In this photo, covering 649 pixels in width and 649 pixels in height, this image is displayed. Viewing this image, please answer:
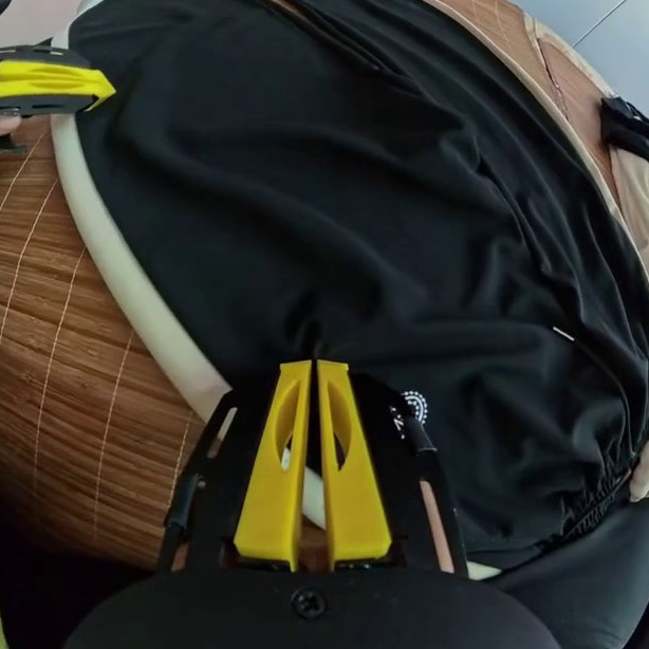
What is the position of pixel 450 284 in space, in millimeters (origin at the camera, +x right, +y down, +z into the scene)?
(85, -29, 192)

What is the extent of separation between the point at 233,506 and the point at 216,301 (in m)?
0.12

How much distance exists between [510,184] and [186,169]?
0.829 ft

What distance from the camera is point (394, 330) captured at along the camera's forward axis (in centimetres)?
17.4

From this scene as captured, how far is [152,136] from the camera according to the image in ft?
0.55

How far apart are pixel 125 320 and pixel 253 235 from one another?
94 millimetres

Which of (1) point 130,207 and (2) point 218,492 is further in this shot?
(1) point 130,207

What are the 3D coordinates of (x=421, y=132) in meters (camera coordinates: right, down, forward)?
(0.070, -0.144, 0.192)

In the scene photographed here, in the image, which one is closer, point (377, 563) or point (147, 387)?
point (377, 563)

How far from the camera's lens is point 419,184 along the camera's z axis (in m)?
0.19

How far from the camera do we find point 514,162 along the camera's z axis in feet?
0.74

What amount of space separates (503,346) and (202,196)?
222mm

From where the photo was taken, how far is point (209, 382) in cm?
15.1

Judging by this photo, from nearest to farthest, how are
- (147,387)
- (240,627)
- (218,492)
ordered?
(240,627)
(218,492)
(147,387)

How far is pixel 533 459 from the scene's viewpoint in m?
0.18

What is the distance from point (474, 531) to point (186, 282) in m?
0.26

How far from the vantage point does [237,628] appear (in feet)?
0.10

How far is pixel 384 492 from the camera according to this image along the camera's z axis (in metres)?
0.07

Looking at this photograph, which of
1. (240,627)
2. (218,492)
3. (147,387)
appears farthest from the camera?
(147,387)

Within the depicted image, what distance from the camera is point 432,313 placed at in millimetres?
185

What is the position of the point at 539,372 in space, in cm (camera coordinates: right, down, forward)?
(16.6, 3.0, 19.2)

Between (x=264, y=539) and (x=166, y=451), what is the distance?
5.16 inches

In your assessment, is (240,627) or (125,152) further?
(125,152)
